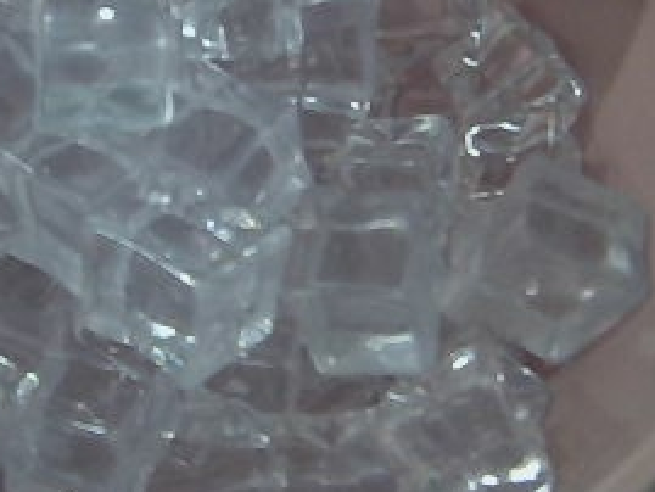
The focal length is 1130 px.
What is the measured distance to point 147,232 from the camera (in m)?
0.179

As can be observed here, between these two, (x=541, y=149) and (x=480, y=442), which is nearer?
(x=480, y=442)

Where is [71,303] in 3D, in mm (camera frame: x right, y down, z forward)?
(-40, 9, 177)

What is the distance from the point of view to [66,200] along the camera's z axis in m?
0.179

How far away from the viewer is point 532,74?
0.212 meters

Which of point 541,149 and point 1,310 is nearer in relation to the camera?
point 1,310

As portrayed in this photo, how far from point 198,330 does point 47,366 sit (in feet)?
0.079

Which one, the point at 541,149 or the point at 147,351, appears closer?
the point at 147,351

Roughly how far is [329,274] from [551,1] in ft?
0.236

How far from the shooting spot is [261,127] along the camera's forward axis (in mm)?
191

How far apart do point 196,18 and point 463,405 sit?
76mm

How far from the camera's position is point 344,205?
0.625 ft

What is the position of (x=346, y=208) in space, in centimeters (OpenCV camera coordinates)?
(0.3, -0.6, 19.0)

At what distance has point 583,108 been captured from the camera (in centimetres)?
21.0

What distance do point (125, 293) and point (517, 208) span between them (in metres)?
0.067

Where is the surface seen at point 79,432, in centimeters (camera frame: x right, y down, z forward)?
(-3.7, 2.8, 16.8)

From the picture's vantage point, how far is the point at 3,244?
176 millimetres

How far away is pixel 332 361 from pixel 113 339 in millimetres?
35

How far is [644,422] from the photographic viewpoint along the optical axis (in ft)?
0.470

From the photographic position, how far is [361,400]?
0.184 meters
